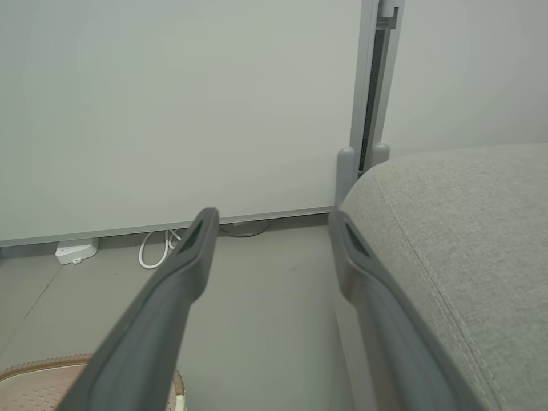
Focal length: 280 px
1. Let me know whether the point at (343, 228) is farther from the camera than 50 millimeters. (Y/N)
Y
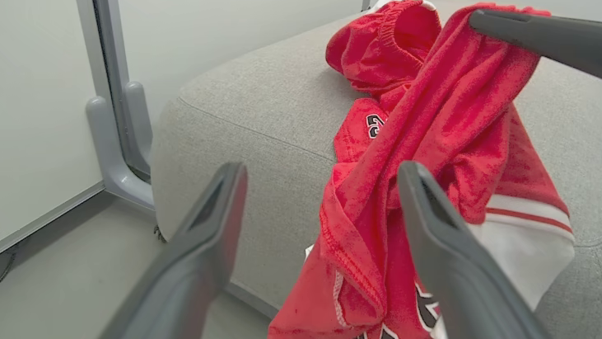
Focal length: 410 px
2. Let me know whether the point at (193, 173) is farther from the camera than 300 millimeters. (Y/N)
Y
